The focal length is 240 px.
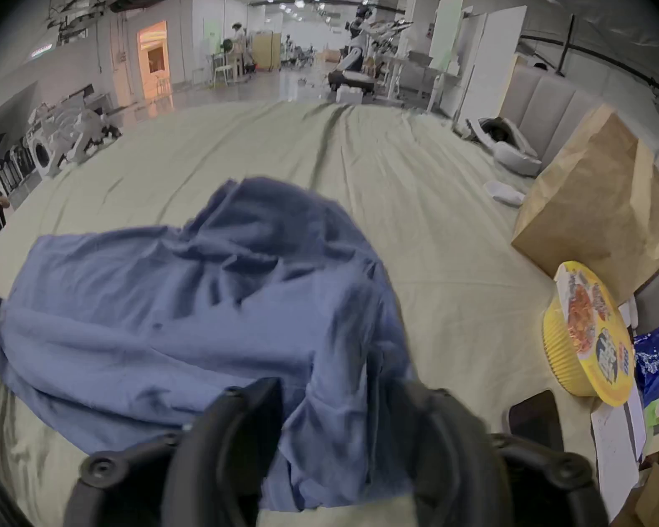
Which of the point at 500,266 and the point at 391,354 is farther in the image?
the point at 500,266

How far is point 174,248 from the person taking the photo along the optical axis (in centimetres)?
22.1

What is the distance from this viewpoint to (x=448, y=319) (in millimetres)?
200

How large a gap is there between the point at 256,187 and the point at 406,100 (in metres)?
4.325

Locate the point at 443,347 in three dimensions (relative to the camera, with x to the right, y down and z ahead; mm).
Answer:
(99, 72, 181)

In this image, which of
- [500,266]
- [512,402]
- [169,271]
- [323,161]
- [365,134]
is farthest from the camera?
[365,134]

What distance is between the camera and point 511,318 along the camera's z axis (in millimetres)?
204

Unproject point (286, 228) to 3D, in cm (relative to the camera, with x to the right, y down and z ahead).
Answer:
(-4.1, -3.4, 22.4)

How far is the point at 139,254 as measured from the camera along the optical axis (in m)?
0.220

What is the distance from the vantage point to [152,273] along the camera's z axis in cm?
20.6

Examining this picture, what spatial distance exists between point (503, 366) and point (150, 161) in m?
0.658

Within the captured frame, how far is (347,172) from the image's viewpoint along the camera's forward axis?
1.143 feet

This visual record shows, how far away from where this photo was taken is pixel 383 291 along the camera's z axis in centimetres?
20.7

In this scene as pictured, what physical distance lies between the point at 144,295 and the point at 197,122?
59.8cm

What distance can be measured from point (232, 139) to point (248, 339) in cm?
42.4

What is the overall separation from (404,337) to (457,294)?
83mm

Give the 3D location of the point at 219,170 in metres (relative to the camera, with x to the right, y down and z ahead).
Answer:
(-0.176, -0.153, 0.341)

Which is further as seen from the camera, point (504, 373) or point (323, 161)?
point (323, 161)

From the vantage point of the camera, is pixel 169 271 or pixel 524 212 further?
pixel 524 212

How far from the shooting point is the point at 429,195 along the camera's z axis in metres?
0.331

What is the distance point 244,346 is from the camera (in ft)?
0.596

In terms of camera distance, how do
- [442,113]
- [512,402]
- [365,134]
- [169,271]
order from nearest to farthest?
1. [512,402]
2. [169,271]
3. [365,134]
4. [442,113]

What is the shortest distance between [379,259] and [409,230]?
0.071 meters
